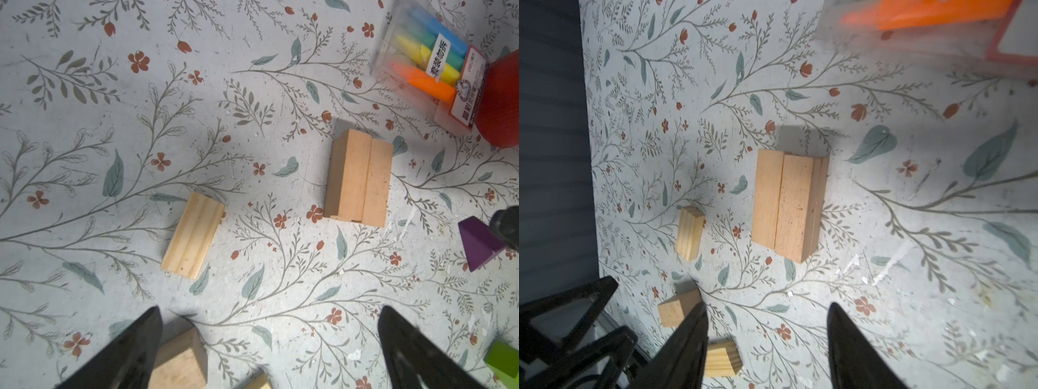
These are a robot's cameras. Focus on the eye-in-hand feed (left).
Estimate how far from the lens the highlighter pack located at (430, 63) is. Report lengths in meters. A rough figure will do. Roughly 0.23 m from the viewpoint.
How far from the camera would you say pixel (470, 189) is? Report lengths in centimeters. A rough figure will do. Looks like 26 cm.
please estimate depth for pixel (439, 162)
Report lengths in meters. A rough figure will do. Approximately 0.25 m.
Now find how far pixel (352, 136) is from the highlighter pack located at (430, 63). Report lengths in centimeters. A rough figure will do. About 14 cm, straight-line.
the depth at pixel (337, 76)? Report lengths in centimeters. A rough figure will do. Maybe 23 cm.
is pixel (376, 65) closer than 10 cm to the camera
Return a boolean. false
